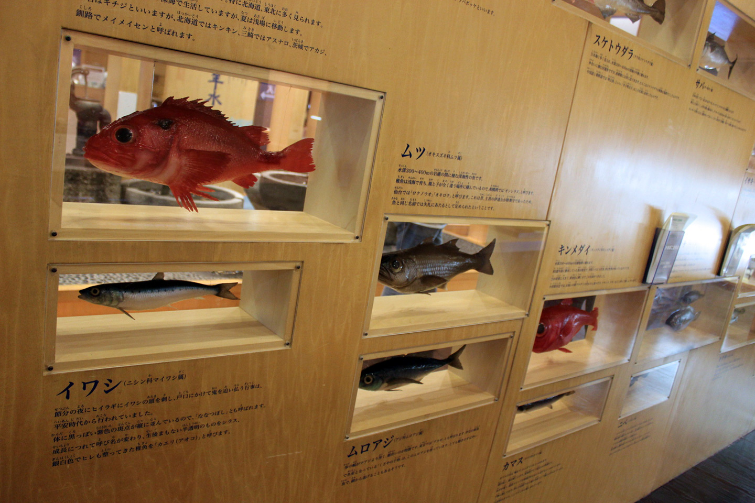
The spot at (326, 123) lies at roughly 97.4 centimetres from the camera.
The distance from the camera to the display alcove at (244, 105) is 89.7 centimetres.
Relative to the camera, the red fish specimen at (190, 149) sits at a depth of 82.1 centimetres.
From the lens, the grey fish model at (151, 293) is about 86.6 centimetres away.
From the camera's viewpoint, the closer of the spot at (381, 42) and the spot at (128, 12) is the spot at (128, 12).
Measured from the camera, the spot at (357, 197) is 94.7 centimetres away.
